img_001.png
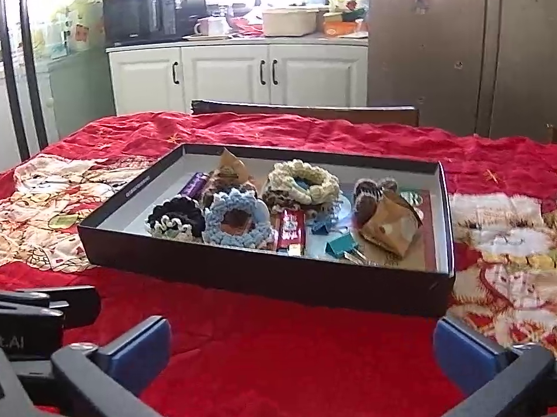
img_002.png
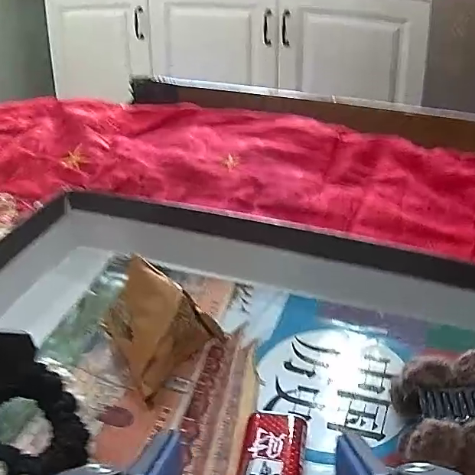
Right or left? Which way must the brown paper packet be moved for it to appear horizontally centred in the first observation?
left
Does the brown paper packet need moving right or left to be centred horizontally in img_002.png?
right
